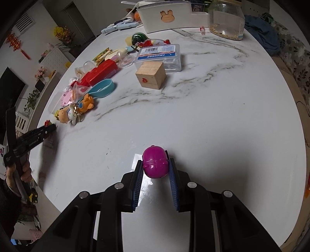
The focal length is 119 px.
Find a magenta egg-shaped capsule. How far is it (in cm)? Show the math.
Position in the image: (153, 155)
Opposite edges: (153, 145), (156, 178)
Span in pixels = √((156 − 153)² + (178 − 145)²) = 33 px
Physical span ≈ 3.3 cm
Depth = focal length × physical span / span in pixels = 119 × 3.3 / 33 = 11.9 cm
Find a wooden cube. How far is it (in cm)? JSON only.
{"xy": [151, 77], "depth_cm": 16.7}
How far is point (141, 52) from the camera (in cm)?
19.8
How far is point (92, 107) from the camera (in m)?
0.213
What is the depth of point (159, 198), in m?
0.132
